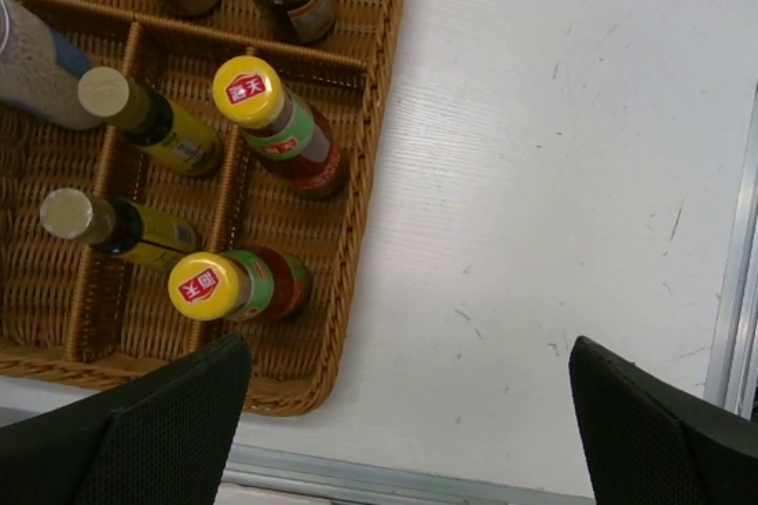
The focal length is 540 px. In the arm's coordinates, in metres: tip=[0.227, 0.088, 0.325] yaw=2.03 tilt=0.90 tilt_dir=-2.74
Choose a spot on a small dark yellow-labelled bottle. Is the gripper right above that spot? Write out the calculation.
Small dark yellow-labelled bottle: at (147, 117)
Spot straight below the gripper: (399, 311)
Error right in the picture: about -0.151 m
Error up in the picture: about 0.118 m
Picture right, in the arm's axes = (cos(yaw), sin(yaw)) = (cos(2.03), sin(2.03)) = (-0.443, 0.896)
Picture up, in the arm's axes = (-sin(yaw), cos(yaw)) = (-0.896, -0.443)
Move = error right * picture right + error up * picture up = -0.151 * (-0.443, 0.896) + 0.118 * (-0.896, -0.443) = (-0.039, -0.188) m
Target = tip + move = (0.227, 0.088) + (-0.039, -0.188) = (0.188, -0.100) m
Length of the move = sqrt((-0.039)^2 + (-0.188)^2) = 0.192 m
Lined up (within 0.02 m)? 0.192 >= 0.02, so no
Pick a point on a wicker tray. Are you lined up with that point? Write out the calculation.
Wicker tray: at (87, 319)
Spot straight below the gripper: (399, 311)
Error right in the picture: about -0.232 m
Error up in the picture: about -0.006 m
Picture right, in the arm's axes = (cos(yaw), sin(yaw)) = (cos(2.03), sin(2.03)) = (-0.443, 0.896)
Picture up, in the arm's axes = (-sin(yaw), cos(yaw)) = (-0.896, -0.443)
Move = error right * picture right + error up * picture up = -0.232 * (-0.443, 0.896) + (-0.006) * (-0.896, -0.443) = (0.108, -0.205) m
Target = tip + move = (0.227, 0.088) + (0.108, -0.205) = (0.335, -0.117) m
Length of the move = sqrt(0.108^2 + (-0.205)^2) = 0.232 m
Lined up (within 0.02 m)? 0.232 >= 0.02, so no
